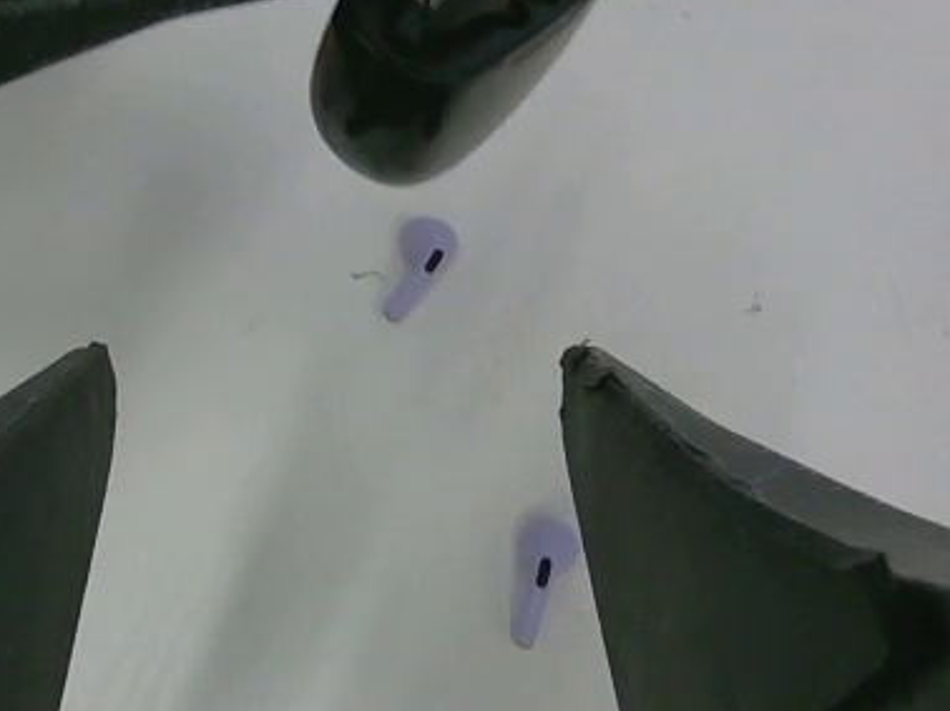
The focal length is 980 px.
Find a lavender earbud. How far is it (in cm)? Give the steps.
Pixel: (431, 244)
Edge pixels: (414, 309), (433, 218)
Apparent size = √((433 - 414)² + (309 - 218)²) = 93 px
True size ≈ 2.6 cm
Distance from the camera = focal length · true size / apparent size = 980 · 2.6 / 93 = 27.4 cm
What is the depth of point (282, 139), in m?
0.291
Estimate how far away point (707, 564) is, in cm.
9.0
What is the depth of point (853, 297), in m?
0.316
